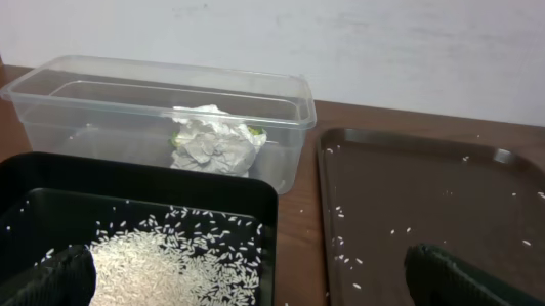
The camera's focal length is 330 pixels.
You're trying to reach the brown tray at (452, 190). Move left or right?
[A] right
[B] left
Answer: A
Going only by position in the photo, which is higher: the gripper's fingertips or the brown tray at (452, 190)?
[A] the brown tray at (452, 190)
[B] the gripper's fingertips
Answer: A
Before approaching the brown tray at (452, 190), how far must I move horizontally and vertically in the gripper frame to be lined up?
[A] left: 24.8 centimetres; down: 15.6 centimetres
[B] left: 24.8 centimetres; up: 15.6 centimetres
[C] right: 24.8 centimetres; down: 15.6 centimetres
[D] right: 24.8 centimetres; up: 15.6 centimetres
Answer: C
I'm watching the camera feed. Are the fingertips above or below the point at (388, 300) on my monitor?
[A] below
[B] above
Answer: B
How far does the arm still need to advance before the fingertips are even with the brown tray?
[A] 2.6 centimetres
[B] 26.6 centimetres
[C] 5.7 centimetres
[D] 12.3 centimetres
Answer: B
